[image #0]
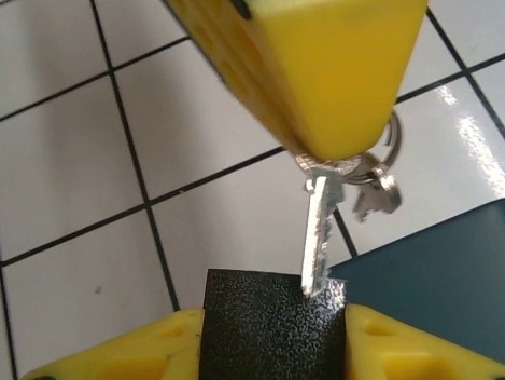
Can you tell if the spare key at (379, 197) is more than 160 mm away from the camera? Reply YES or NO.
NO.

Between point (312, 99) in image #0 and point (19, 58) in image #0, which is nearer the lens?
point (312, 99) in image #0

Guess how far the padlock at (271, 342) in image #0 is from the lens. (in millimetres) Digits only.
87

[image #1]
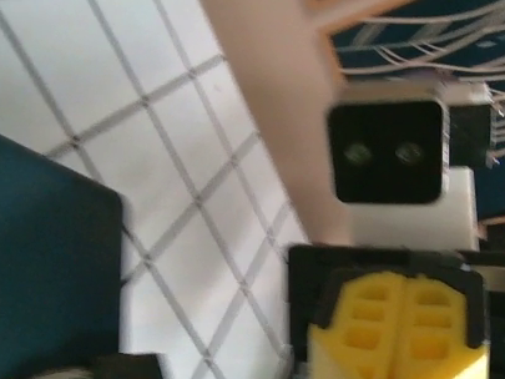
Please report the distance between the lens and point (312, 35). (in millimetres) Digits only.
625

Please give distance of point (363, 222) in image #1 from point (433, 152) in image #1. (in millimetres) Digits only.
46

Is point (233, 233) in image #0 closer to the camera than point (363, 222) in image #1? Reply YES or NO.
NO.

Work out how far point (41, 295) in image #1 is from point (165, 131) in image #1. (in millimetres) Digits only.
319

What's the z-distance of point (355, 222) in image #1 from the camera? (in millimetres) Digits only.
205

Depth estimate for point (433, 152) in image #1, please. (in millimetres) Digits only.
169

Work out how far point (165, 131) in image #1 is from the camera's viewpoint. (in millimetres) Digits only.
450

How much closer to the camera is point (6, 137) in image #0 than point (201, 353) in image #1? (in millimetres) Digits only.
113

